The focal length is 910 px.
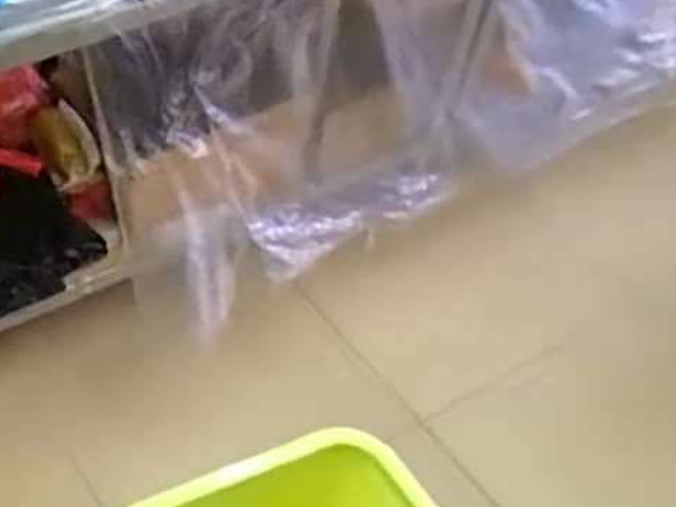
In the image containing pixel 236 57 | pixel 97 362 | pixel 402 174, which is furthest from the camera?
pixel 402 174

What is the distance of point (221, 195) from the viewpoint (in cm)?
163.7

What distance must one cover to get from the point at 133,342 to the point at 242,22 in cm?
64.7

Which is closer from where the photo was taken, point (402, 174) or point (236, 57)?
point (236, 57)

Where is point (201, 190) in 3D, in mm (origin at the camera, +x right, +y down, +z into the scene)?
(-245, -113, 1609)

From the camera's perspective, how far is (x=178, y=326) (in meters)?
1.742

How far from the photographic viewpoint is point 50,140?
5.593ft

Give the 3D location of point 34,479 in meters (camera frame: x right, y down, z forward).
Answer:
(-0.570, 0.430, 1.636)

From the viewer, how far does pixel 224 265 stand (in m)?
1.726

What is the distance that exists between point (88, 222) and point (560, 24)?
117.2cm

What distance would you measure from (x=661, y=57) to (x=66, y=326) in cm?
161.3

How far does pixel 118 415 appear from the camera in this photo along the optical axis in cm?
171.8

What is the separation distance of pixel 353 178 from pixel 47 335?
2.313 feet

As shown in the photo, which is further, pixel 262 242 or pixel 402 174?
pixel 402 174

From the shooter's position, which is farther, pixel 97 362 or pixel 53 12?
pixel 97 362

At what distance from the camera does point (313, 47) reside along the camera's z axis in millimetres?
1782

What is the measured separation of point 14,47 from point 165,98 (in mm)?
277

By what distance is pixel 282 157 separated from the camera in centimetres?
177.3

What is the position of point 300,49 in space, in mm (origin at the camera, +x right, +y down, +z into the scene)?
(-82, -388, 1792)

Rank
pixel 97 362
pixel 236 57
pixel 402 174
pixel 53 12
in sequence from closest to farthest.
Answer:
pixel 53 12
pixel 236 57
pixel 97 362
pixel 402 174

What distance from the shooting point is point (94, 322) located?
1.715 metres

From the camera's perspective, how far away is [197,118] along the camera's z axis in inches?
60.23

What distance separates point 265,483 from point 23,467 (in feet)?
2.436
